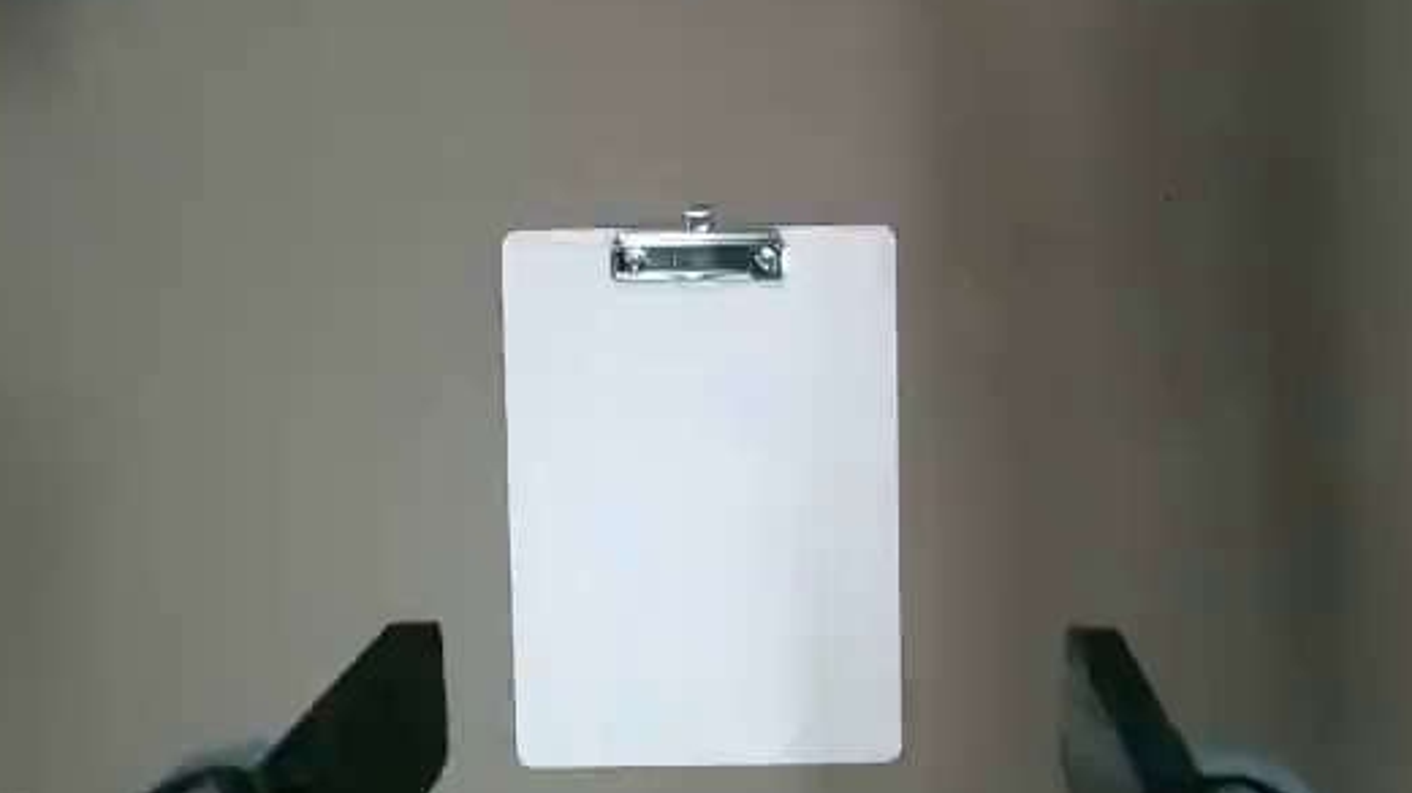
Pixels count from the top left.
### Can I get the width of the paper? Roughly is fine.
22 cm

